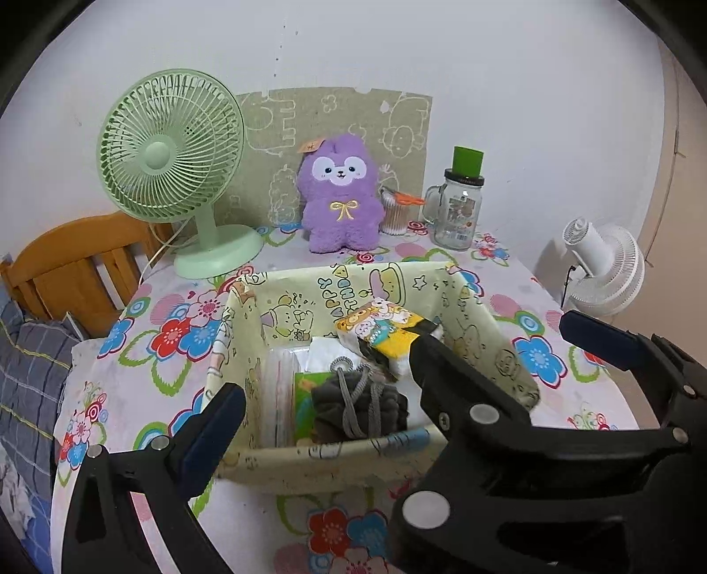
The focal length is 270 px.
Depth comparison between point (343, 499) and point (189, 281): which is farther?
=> point (189, 281)
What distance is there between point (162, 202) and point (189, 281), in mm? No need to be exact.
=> about 150 millimetres
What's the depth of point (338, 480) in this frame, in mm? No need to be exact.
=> about 138 millimetres
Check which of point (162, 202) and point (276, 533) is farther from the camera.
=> point (162, 202)
